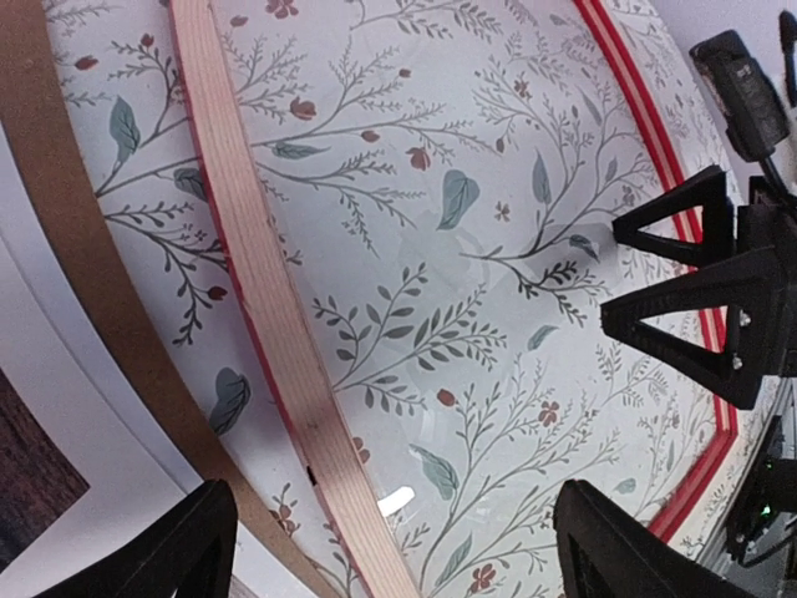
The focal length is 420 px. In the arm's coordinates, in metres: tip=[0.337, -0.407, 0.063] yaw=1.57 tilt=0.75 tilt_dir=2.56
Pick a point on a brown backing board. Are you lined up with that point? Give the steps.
Brown backing board: at (92, 268)
Spot straight below the gripper: (340, 470)
Error right in the image ≈ -0.084 m
Error up in the image ≈ 0.064 m
Image right, in the arm's axes = (cos(yaw), sin(yaw)) = (cos(1.57), sin(1.57)) = (0.001, 1.000)
Image up, in the arm's axes = (-sin(yaw), cos(yaw)) = (-1.000, 0.001)
Move = error right * image right + error up * image up = -0.084 * (0.001, 1.000) + 0.064 * (-1.000, 0.001) = (-0.064, -0.084) m
Target = tip + move = (0.337, -0.407) + (-0.064, -0.084) = (0.273, -0.491) m
Distance to move = sqrt((-0.064)^2 + (-0.084)^2) = 0.106 m
Lined up (within 0.02 m)? 0.106 >= 0.02, so no
